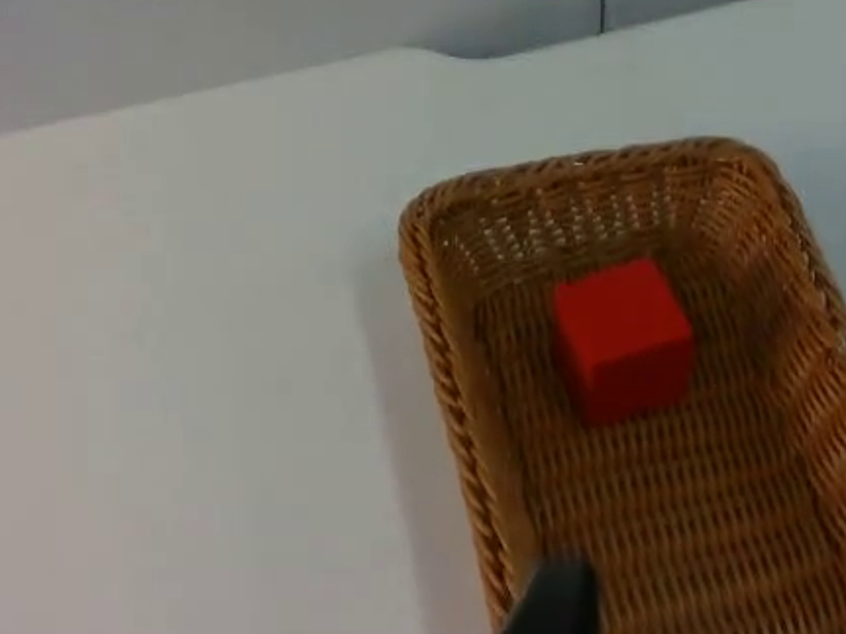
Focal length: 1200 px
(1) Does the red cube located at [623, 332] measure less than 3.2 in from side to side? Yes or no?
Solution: Yes.
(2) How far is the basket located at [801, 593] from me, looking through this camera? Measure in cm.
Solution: 50.3 cm.
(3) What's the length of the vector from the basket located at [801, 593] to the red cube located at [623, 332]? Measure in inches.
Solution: 5.2 in.
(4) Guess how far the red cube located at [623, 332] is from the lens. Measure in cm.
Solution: 51.6 cm.
